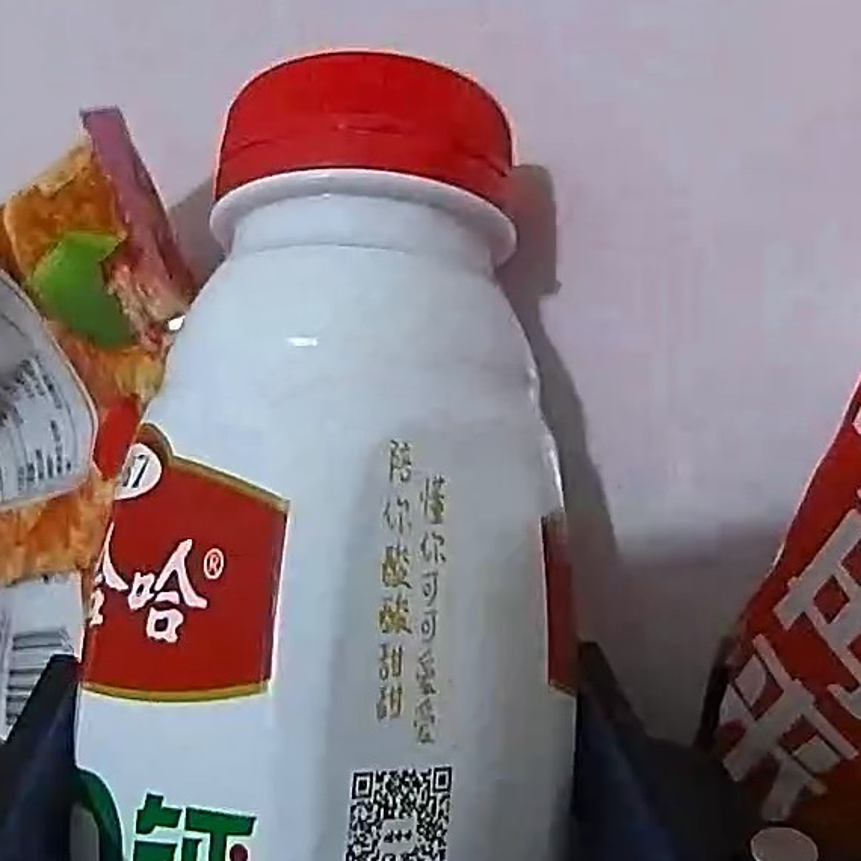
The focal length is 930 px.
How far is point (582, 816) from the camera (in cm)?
10.1
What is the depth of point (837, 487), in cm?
9.7
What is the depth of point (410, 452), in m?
0.093
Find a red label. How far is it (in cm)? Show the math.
Location: (186, 580)
Opposite edges: (172, 700), (200, 466)
Apparent span = √((200 - 172)² + (700 - 466)²) = 236 px
Real span ≈ 2.4 cm
Distance = focal length · real span / apparent span = 930 · 2.4 / 236 = 9.5 cm
